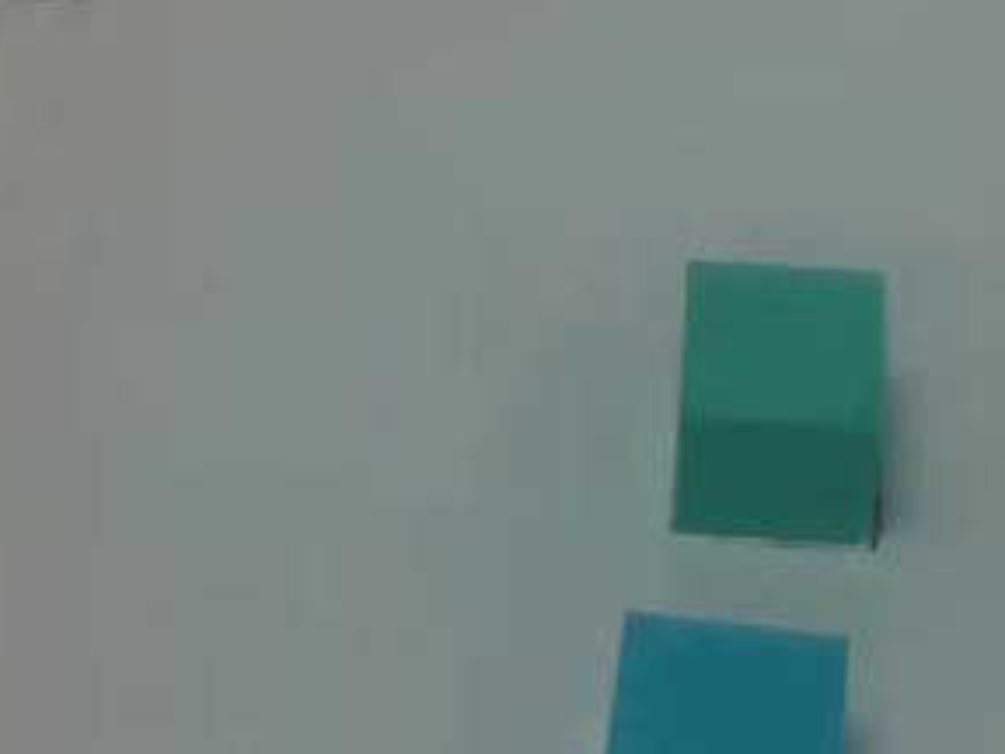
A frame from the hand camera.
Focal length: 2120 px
**Question:** If the small plain blue cube at (727,748) were knocked straight sideways toward the closer of the photo's left and right edges, which edge would it head for, left or right?
**Answer:** right

**Question:** Should the camera swing right or left to carry the small plain blue cube at (727,748) away from the centre of the view?
**Answer:** left

**Question:** Which way does the teal-green cube at (779,434) travel if it's shoved inward, toward the photo's middle, left or right?
**Answer:** left

